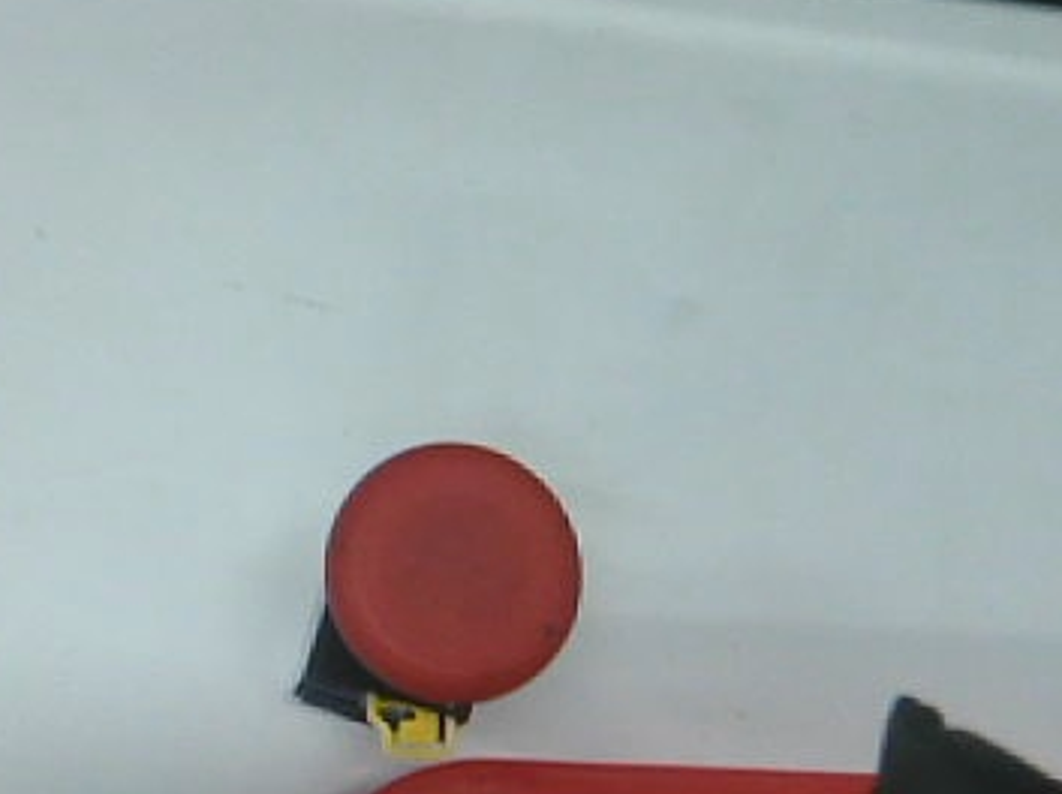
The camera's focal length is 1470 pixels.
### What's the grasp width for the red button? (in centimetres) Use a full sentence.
The red button is roughly 3.8 centimeters across.

